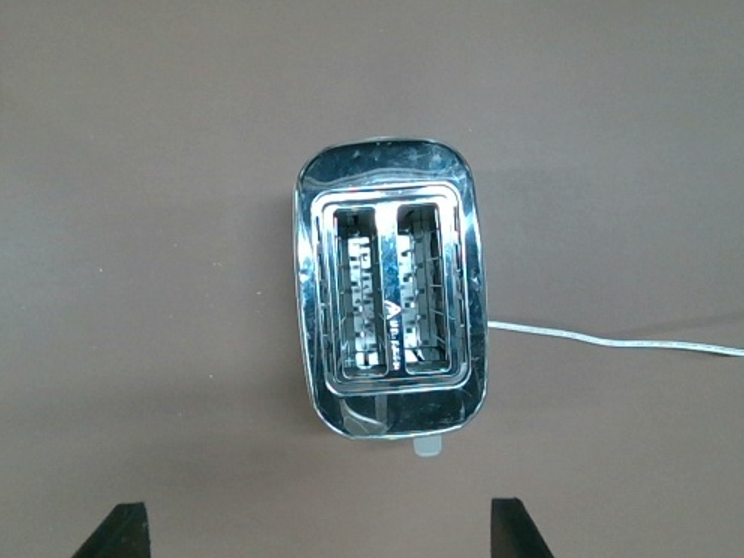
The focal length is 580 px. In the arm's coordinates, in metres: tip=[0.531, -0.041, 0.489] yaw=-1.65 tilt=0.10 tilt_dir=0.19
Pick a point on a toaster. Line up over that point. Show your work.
Toaster: at (390, 305)
Spot straight below the gripper: (353, 359)
Offset right in the picture: about 0.031 m
Offset up in the picture: about 0.048 m
Picture right, in the arm's axes = (cos(yaw), sin(yaw)) = (cos(-1.65), sin(-1.65)) = (-0.079, -0.997)
Picture up, in the arm's axes = (-sin(yaw), cos(yaw)) = (0.997, -0.079)
Move = offset right * picture right + offset up * picture up = 0.031 * (-0.079, -0.997) + 0.048 * (0.997, -0.079) = (0.045, -0.035) m
Goal = tip + move = (0.531, -0.041) + (0.045, -0.035) = (0.576, -0.076) m
Length of the move = sqrt(0.045^2 + (-0.035)^2) = 0.057 m
Lined up to begin with (within 0.02 m)? 0.057 >= 0.02, so no
